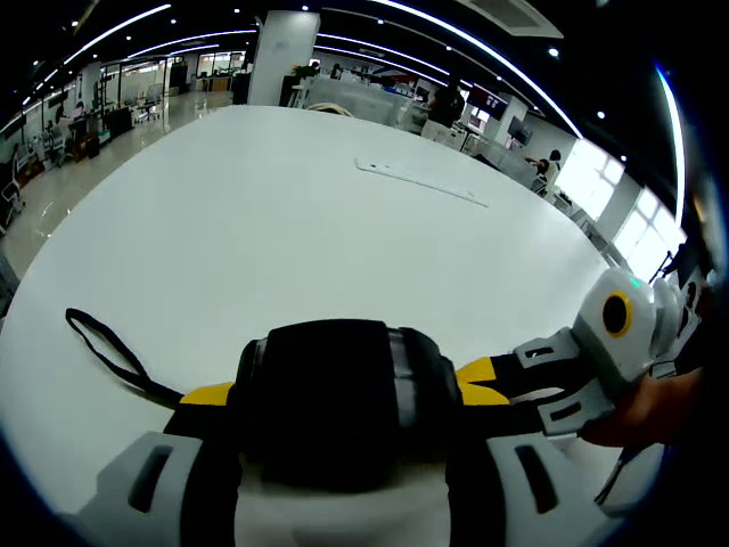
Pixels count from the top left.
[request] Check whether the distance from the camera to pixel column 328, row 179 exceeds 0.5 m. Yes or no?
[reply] no
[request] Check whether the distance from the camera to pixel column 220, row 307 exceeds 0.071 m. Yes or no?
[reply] yes
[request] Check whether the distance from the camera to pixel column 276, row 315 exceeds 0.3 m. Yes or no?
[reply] no
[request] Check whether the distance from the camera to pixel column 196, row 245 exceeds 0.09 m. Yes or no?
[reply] yes
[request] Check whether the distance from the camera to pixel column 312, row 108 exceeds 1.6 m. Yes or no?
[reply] no
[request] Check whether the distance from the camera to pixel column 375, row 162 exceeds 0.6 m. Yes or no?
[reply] no
